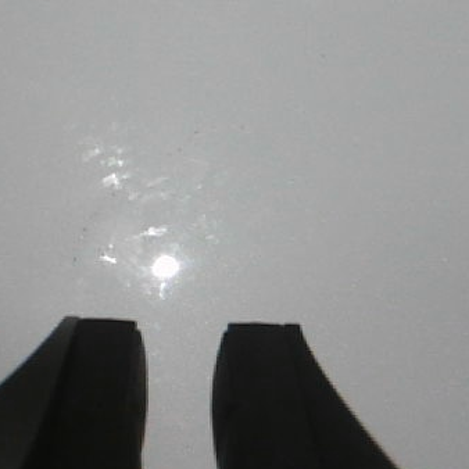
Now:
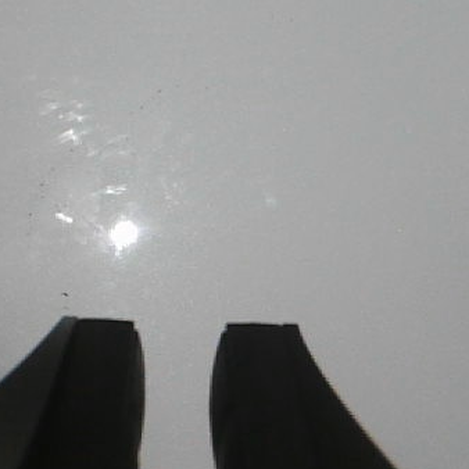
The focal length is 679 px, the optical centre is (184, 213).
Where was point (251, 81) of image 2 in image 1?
[286, 115]
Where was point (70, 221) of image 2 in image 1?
[113, 263]
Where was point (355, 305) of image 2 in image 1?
[404, 338]
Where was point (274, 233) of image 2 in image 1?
[316, 267]
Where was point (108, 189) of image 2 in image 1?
[150, 231]
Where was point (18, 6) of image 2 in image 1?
[57, 57]
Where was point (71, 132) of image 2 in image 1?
[112, 177]
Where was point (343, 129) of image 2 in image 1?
[382, 158]
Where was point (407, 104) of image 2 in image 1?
[446, 129]
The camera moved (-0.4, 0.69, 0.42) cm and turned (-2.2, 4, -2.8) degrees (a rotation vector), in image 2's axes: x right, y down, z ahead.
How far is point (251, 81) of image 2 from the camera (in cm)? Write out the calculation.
In image 1: (286, 115)
Lens distortion: small
With the camera's turn undone = (286, 115) rotated by (2.2, -4, 2.8) degrees = (244, 93)
Disparity in y = 93 - 81 = 12 px
Pixels from centre = 93 - 213 = -120 px
Depth = (focal length * move down - pixels from centre * move ahead) / disparity = (679 * 0.69 - (-120) * 0.42) / 12 = (468.51 - (-50.4)) / 12 = 518.91 / 12 = 43.2 cm
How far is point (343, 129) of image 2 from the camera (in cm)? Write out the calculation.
In image 1: (382, 158)
Lens distortion: small
With the camera's turn undone = (382, 158) rotated by (2.2, -4, 2.8) degrees = (335, 141)
Disparity in y = 141 - 129 = 12 px
Pixels from centre = 141 - 213 = -72 px
Depth = (focal length * move down - pixels from centre * move ahead) / disparity = (679 * 0.69 - (-72) * 0.42) / 12 = (468.51 - (-30.24)) / 12 = 498.75 / 12 = 41.6 cm
